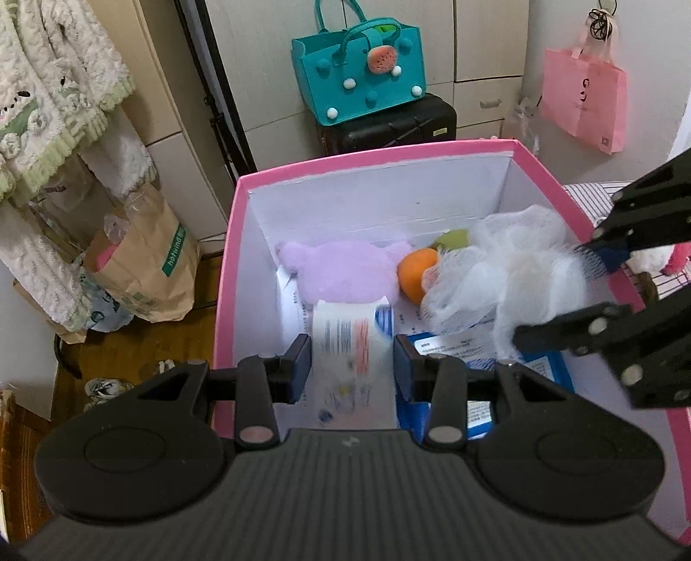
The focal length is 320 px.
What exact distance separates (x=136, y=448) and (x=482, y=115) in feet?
4.206

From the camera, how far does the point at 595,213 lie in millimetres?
297

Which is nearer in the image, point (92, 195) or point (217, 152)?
point (92, 195)

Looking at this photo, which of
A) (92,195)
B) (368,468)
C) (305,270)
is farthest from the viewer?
(92,195)

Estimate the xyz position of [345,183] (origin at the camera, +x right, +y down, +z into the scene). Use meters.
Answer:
(-0.002, -0.056, 0.215)

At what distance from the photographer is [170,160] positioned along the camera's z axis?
88.7 cm

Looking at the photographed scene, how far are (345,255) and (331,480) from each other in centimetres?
19.3

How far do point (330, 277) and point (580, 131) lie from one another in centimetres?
98.0

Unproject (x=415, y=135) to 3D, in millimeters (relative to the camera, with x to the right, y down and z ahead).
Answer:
(167, -326, 748)

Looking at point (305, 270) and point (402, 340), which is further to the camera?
point (305, 270)

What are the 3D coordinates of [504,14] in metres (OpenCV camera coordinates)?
(0.521, -0.839, 0.729)

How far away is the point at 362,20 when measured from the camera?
667mm

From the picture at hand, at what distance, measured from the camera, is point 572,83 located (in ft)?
2.233

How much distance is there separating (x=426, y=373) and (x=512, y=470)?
6.1 centimetres

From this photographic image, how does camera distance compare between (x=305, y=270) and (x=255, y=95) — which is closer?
(x=305, y=270)

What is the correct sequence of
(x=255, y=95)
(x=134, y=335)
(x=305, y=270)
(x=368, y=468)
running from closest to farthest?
(x=368, y=468)
(x=305, y=270)
(x=255, y=95)
(x=134, y=335)

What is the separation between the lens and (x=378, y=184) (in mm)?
220

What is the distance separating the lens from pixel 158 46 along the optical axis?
626 mm

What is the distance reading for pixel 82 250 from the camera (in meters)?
0.893

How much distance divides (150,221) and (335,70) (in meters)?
0.617

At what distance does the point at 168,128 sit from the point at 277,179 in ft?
2.822

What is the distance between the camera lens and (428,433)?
6.1cm

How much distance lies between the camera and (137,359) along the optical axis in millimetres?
950
